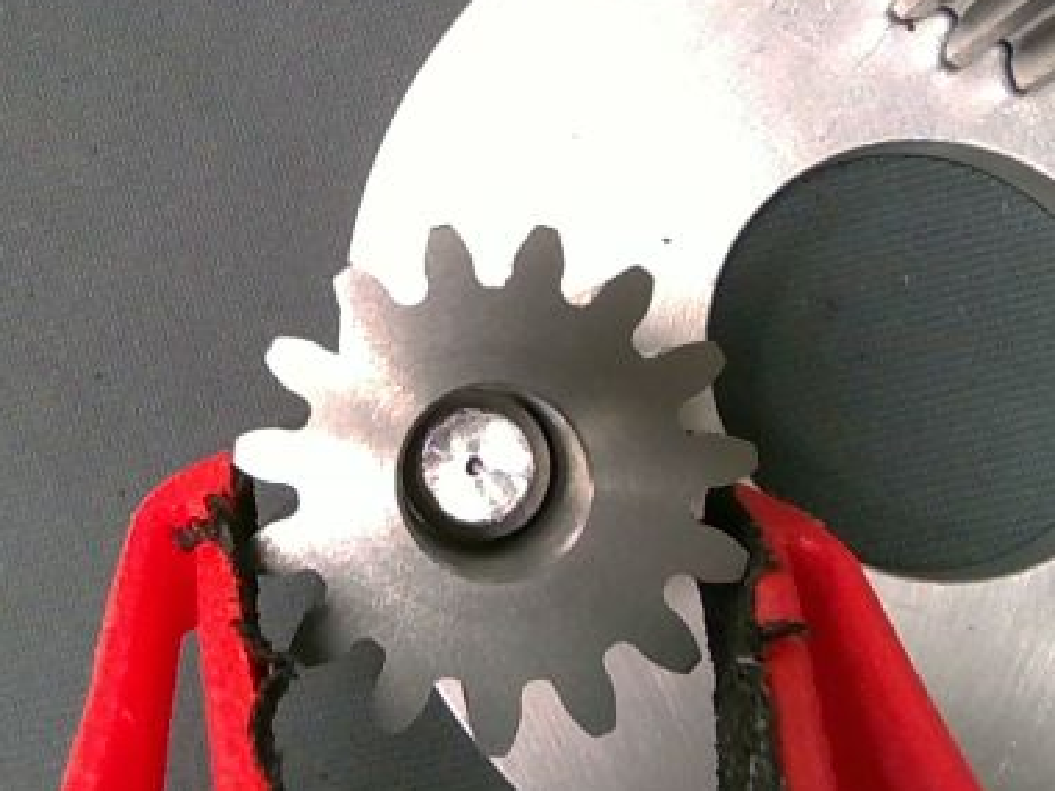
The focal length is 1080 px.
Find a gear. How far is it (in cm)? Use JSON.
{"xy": [495, 464], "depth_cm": 8.5}
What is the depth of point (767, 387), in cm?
13.3
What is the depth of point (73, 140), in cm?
14.8
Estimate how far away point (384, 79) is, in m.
0.14
